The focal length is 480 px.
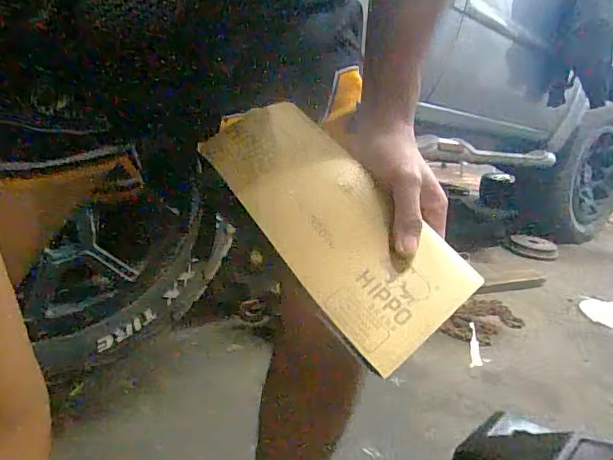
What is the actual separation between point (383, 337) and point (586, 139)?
2.365 meters

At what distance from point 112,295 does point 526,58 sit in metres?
1.721

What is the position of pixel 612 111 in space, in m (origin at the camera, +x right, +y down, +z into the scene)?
(1.451, -0.561, 2.257)

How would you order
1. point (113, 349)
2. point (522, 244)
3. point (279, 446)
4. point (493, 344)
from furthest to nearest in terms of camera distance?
point (522, 244)
point (493, 344)
point (113, 349)
point (279, 446)

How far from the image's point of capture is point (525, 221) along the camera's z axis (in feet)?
7.275

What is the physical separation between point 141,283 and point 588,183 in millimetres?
2302

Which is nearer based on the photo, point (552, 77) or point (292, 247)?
point (292, 247)

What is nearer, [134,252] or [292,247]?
[292,247]

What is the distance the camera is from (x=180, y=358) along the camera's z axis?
89.8cm

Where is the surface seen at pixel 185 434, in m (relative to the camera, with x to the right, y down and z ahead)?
(-0.213, 0.360, 0.841)

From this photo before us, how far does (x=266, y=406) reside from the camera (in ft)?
2.046

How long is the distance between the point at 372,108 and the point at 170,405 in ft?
2.228

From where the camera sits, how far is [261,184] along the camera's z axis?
1.219ft

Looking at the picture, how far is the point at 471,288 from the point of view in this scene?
38.3 centimetres

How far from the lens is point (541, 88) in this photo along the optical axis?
1871mm

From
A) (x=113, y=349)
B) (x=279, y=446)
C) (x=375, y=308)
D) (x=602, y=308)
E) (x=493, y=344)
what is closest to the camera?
(x=375, y=308)

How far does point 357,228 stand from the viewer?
38.9 centimetres

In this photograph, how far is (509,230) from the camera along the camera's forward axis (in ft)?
7.069

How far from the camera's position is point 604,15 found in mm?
1710

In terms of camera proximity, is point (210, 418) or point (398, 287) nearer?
point (398, 287)

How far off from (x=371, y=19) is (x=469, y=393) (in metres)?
1.043

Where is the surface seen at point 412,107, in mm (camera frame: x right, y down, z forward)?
(94, -108, 420)

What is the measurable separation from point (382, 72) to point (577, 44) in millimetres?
1719
